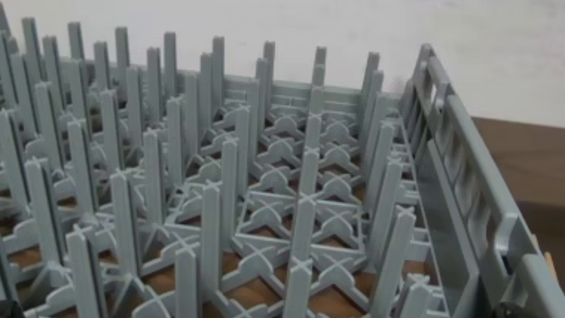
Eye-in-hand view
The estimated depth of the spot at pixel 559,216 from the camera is 0.427 meters.
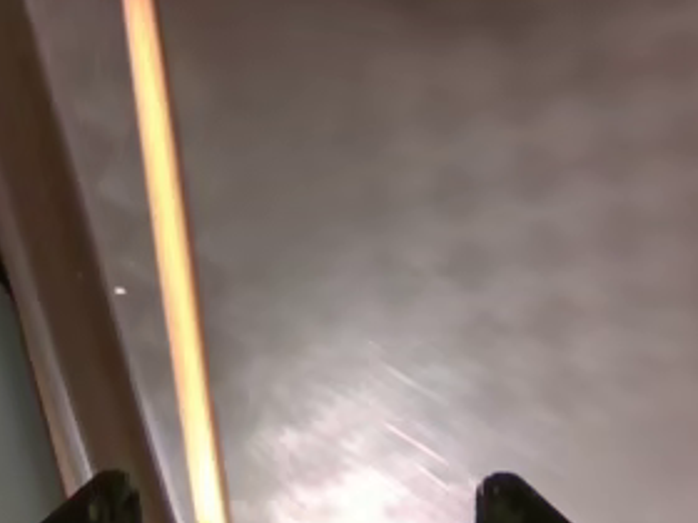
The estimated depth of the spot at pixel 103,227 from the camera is 0.182 meters.
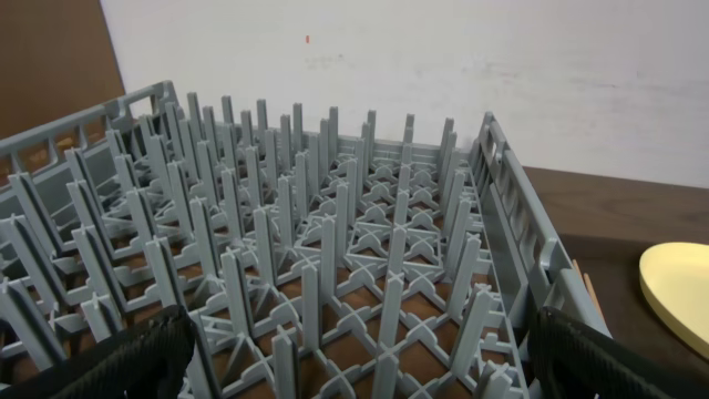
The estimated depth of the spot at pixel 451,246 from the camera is 0.337 meters.
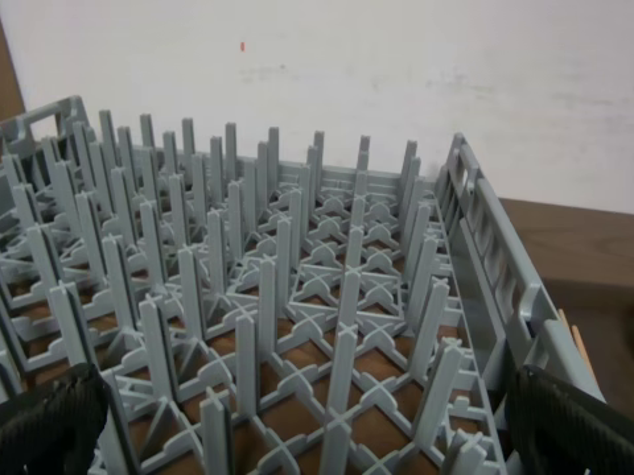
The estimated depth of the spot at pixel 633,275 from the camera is 0.458 meters.
